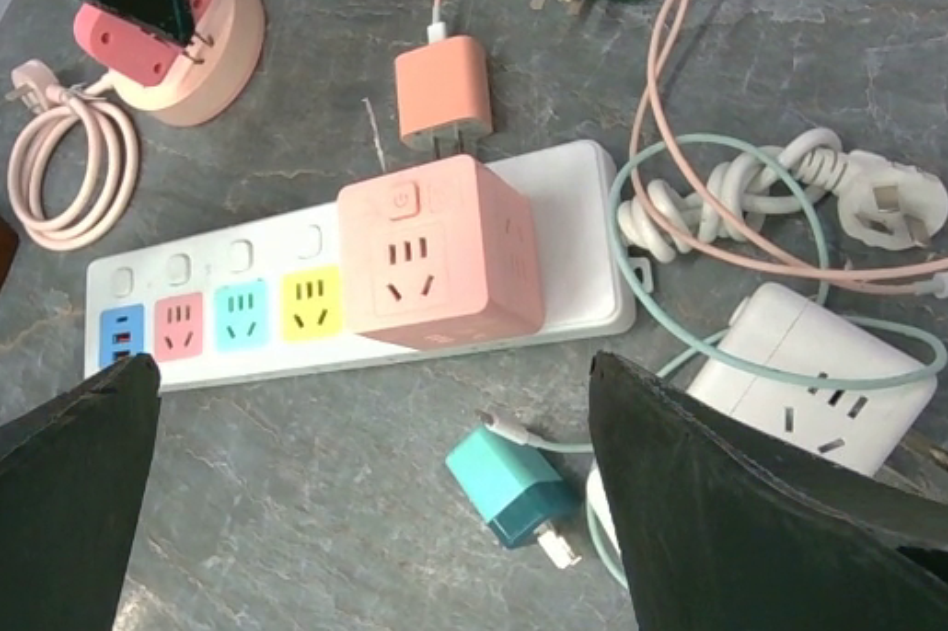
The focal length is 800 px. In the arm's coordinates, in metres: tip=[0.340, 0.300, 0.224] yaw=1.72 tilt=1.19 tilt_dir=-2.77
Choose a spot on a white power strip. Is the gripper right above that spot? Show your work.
White power strip: at (218, 300)
Where the gripper would land: (621, 434)
Gap right in the picture ≈ -0.193 m
Gap up in the picture ≈ 0.071 m
Picture right, in the arm's axes = (cos(yaw), sin(yaw)) = (cos(1.72), sin(1.72)) = (-0.149, 0.989)
Picture up, in the arm's axes = (-sin(yaw), cos(yaw)) = (-0.989, -0.149)
Move = gap right × picture right + gap up × picture up = -0.193 × (-0.149, 0.989) + 0.071 × (-0.989, -0.149) = (-0.041, -0.201) m
New position = tip + move = (0.340, 0.300) + (-0.041, -0.201) = (0.299, 0.099) m
Distance to move = √((-0.041)² + (-0.201)²) = 0.205 m
Lined up (within 0.02 m)? 0.205 ≥ 0.02, so no
